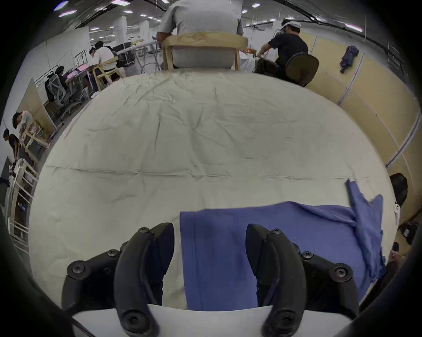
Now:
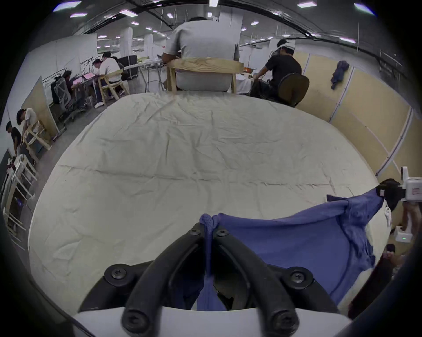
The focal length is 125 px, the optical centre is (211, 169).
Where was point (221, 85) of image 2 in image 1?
[224, 61]
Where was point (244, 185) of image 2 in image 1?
[263, 180]
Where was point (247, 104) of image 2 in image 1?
[254, 80]
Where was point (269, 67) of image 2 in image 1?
[274, 45]
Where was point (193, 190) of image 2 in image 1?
[193, 191]
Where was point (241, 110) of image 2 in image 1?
[249, 86]
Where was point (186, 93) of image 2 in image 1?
[183, 70]
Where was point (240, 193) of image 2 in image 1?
[257, 193]
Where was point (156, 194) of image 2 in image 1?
[142, 198]
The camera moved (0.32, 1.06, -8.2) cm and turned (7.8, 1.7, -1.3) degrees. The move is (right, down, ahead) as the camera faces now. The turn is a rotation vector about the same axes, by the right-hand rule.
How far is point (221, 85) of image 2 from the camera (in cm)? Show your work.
Match in image 1: (224, 61)
Lens distortion: too large to triangulate
Depth by eye ≈ 72.4 cm
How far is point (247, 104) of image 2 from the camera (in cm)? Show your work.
Match in image 1: (254, 80)
Lens distortion: too large to triangulate
Depth by eye ≈ 62.6 cm
